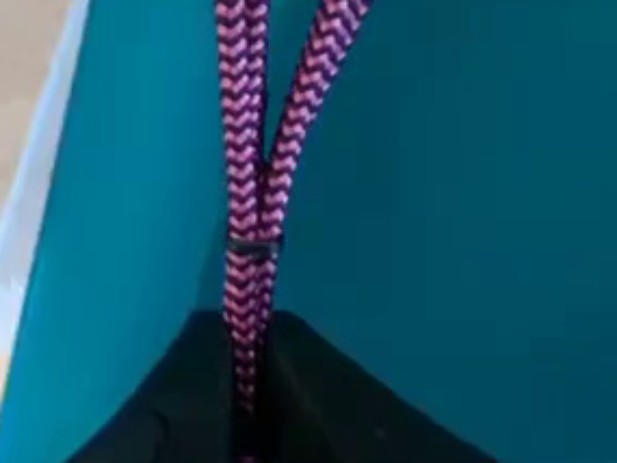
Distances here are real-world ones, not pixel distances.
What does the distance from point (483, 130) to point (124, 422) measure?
0.365ft

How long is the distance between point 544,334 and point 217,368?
10.0 centimetres

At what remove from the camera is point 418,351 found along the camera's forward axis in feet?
0.559

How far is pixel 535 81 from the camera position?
0.153 meters

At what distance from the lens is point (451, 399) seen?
0.561 feet

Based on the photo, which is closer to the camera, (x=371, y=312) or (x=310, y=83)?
(x=310, y=83)

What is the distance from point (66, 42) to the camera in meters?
0.179

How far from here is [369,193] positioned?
0.164 metres

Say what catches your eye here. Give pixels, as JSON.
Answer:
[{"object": "magenta braided cable", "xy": [254, 74]}]

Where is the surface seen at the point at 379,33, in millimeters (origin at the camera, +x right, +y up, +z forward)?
(15, 42, 155)

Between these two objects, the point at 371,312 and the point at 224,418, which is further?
the point at 371,312

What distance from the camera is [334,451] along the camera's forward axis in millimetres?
68

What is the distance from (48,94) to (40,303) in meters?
0.076

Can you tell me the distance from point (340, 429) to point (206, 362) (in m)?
0.021

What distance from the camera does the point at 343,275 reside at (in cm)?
17.0

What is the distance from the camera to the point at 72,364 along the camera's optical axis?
14.1cm

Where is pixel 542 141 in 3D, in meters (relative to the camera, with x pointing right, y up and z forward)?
(0.047, 0.019, 0.155)
